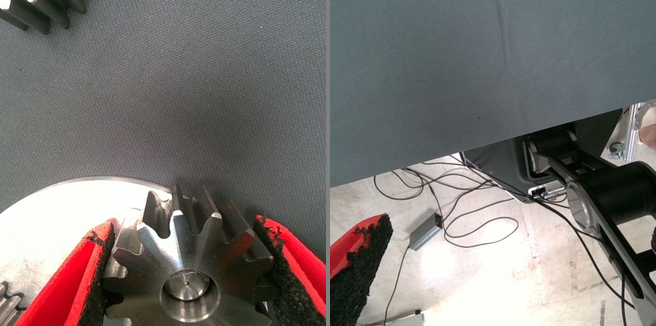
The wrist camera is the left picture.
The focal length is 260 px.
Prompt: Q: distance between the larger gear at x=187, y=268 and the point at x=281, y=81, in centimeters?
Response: 7.5

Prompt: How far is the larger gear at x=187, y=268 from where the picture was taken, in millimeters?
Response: 72

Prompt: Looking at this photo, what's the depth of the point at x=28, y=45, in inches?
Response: 3.8

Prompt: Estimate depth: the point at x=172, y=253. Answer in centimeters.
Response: 7.1

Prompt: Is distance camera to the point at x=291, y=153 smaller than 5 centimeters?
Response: No

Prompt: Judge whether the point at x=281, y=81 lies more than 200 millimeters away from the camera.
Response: No

